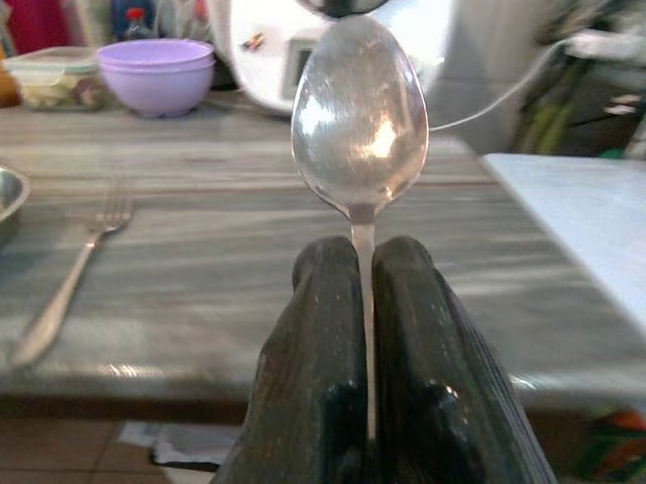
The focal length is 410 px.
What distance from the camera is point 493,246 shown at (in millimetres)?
297

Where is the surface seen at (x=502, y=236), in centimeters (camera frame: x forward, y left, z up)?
(31.1, -13.8, 0.0)

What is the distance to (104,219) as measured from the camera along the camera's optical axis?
303 mm

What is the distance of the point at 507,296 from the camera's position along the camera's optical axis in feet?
0.812

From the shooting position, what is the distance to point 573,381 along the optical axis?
196mm

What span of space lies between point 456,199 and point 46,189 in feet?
1.163

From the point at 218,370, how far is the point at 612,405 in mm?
192

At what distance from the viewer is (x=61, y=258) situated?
26.0cm

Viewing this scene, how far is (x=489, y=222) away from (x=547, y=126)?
49.0cm

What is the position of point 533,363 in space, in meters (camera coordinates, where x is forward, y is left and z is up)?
(0.204, -0.106, -0.064)

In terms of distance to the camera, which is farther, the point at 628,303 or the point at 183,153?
the point at 183,153

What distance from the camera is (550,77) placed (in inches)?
27.38

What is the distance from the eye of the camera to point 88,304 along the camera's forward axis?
0.743 ft

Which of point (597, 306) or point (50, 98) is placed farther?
point (50, 98)

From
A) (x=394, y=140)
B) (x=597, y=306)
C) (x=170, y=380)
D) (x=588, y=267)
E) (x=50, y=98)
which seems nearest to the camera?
(x=394, y=140)

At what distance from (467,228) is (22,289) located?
11.90 inches

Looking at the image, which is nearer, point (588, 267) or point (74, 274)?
point (74, 274)

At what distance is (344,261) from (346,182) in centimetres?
4.0

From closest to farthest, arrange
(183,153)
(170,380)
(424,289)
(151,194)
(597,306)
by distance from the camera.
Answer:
(424,289), (170,380), (597,306), (151,194), (183,153)

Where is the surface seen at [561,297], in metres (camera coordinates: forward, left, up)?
(0.249, -0.148, -0.038)

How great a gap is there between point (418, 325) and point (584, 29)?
2.187 feet

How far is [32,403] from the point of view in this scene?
0.197 m

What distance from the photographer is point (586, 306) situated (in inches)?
9.60
